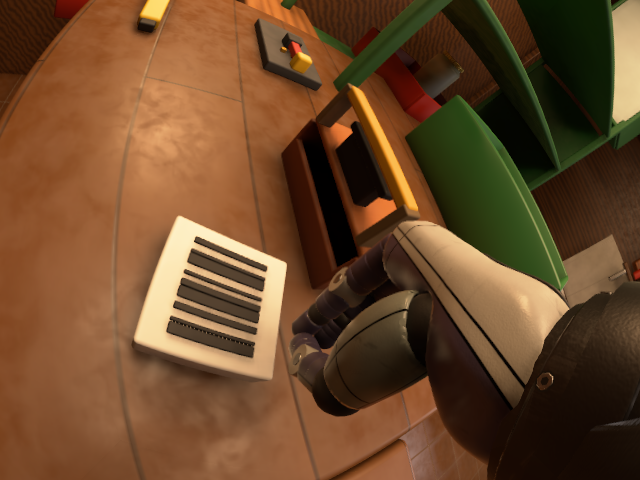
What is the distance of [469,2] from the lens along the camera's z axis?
425 millimetres

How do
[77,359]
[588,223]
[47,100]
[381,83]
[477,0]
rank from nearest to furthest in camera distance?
[77,359] → [47,100] → [477,0] → [381,83] → [588,223]

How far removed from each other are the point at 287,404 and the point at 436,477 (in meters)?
2.03

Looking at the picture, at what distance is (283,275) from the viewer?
0.789 feet

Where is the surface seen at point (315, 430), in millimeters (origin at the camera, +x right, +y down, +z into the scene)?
(-4, 169, 225)

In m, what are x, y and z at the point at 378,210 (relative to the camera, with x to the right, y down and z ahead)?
(0.059, -0.030, 0.295)

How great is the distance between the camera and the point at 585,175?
224.5 centimetres

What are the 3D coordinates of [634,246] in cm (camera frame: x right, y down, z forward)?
(320.0, 6.6, 178.2)

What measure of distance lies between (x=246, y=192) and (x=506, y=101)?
1.91 m

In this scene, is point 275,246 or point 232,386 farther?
point 275,246

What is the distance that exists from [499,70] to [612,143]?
3.647 ft

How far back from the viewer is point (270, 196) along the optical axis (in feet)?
1.05

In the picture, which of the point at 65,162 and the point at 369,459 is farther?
the point at 369,459

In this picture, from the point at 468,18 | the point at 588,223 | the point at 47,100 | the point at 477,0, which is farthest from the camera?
the point at 588,223

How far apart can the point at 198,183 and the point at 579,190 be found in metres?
3.61

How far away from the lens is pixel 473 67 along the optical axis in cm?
176.0

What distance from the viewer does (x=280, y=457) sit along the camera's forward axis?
0.637ft

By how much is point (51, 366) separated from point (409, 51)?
6.900ft

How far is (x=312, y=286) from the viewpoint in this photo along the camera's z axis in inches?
11.61

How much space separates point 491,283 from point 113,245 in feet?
0.79

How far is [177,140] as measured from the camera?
0.897ft

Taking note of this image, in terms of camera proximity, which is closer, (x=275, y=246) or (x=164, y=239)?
(x=164, y=239)

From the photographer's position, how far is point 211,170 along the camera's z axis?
28.5 cm
